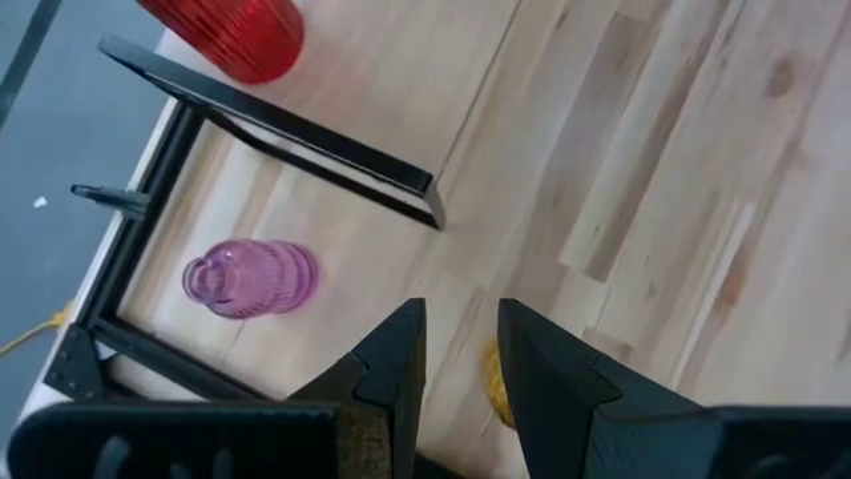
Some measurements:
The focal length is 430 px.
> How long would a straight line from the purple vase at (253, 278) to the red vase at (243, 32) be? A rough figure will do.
16 centimetres
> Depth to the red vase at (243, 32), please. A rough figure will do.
22 centimetres
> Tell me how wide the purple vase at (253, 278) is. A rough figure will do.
6 centimetres
